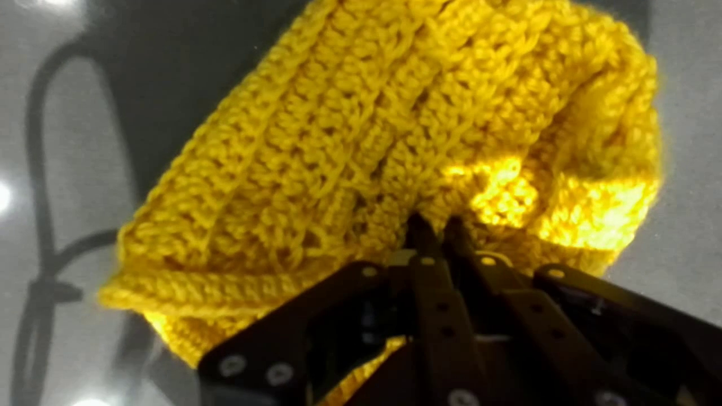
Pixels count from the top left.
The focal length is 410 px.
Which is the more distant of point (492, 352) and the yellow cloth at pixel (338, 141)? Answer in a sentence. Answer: The yellow cloth at pixel (338, 141) lies farther out.
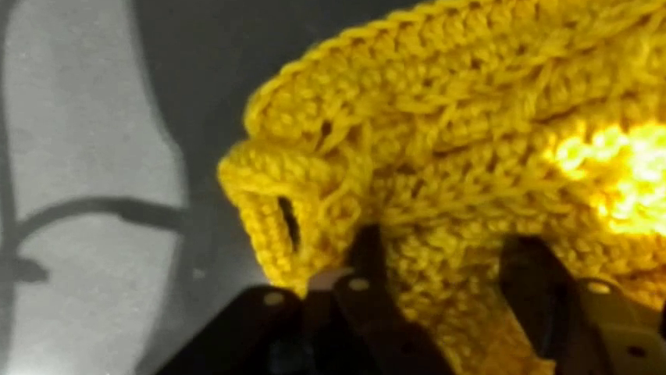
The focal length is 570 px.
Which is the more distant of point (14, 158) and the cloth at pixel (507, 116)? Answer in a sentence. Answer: Point (14, 158) lies farther out.
